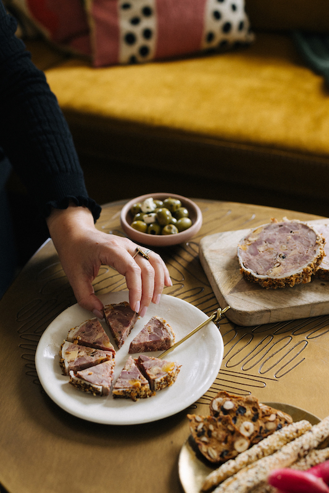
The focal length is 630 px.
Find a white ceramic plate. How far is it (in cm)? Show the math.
Pixel: (142, 410)
Opposite edges: (39, 378), (222, 352)
Span in the image = √((222 - 39)² + (378 - 352)²) = 185 px
True span ≈ 20.5 cm
Distance from the camera = focal length · true span / span in the image = 630 · 20.5 / 185 = 69.8 cm
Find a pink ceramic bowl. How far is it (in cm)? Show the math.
Pixel: (161, 238)
Opposite edges: (121, 224), (202, 221)
Span in the image = √((202 - 121)² + (224 - 221)²) = 81 px
True span ≈ 11.2 cm
Distance from the camera = focal length · true span / span in the image = 630 · 11.2 / 81 = 87.1 cm
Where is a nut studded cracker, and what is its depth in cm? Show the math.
Pixel: (217, 437)
Opposite edges: (187, 417), (242, 451)
Span in the image = √((242 - 187)² + (451 - 417)²) = 65 px
True span ≈ 6.4 cm
Distance from the camera = focal length · true span / span in the image = 630 · 6.4 / 65 = 62.0 cm
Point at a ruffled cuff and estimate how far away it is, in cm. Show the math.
Pixel: (76, 201)
Opposite edges: (44, 204), (100, 206)
Span in the image = √((100 - 44)² + (206 - 204)²) = 56 px
True span ≈ 7.4 cm
Distance from the camera = focal length · true span / span in the image = 630 · 7.4 / 56 = 83.2 cm
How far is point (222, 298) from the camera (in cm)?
79.5
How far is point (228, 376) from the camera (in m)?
0.716
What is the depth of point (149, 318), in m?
0.775
